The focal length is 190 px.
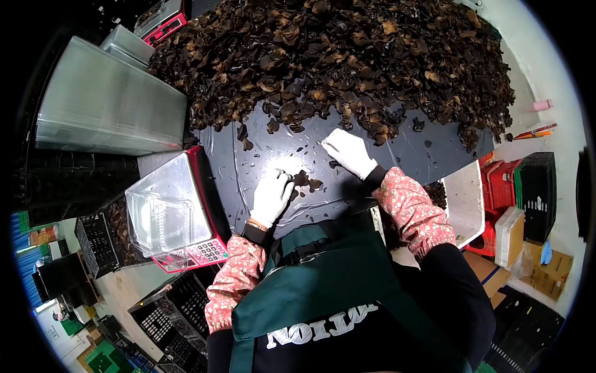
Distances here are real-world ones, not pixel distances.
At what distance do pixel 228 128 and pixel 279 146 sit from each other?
6.33 inches

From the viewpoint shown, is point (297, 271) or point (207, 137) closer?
point (297, 271)

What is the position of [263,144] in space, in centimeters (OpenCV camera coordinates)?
(-10.2, -13.4, 48.9)

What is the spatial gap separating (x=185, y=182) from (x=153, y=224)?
17.2cm

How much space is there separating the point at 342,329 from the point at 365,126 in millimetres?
461

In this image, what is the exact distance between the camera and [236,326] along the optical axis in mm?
215

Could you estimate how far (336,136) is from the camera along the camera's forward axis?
439 mm

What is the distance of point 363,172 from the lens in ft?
1.415

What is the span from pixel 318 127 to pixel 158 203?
479 millimetres

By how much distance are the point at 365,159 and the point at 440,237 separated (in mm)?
253

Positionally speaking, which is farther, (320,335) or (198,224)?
(198,224)

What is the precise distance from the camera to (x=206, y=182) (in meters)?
0.462

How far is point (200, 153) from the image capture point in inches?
18.44

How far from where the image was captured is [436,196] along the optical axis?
2.986ft

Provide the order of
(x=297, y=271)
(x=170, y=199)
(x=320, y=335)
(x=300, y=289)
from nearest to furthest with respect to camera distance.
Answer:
(x=320, y=335)
(x=300, y=289)
(x=297, y=271)
(x=170, y=199)

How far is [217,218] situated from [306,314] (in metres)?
0.383

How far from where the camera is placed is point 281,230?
50.4 centimetres

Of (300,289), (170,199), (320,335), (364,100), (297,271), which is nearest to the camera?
(320,335)

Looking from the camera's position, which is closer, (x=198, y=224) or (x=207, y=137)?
(x=198, y=224)

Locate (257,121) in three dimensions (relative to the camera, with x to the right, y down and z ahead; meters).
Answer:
(-0.119, -0.200, 0.482)

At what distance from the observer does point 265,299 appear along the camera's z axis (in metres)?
0.231

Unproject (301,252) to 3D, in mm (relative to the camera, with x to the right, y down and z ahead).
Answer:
(0, 115, 369)

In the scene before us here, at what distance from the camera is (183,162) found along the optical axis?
39.0 cm
